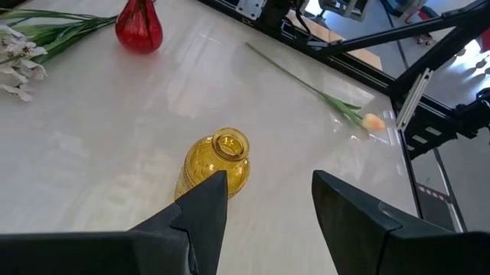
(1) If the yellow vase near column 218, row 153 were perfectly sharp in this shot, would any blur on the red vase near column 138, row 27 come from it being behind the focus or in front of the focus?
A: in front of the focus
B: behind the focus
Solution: B
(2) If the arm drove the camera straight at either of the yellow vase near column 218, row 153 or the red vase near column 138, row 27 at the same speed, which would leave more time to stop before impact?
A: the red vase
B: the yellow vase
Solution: A
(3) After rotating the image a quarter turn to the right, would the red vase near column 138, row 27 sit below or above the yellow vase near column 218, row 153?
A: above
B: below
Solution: A
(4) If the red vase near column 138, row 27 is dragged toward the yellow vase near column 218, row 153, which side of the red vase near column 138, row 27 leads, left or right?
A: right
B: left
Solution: A
